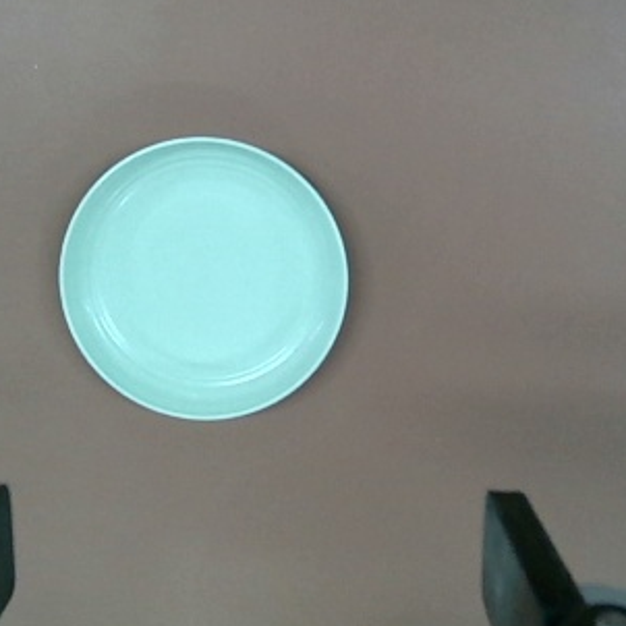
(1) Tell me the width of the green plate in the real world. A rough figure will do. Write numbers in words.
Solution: twenty centimetres
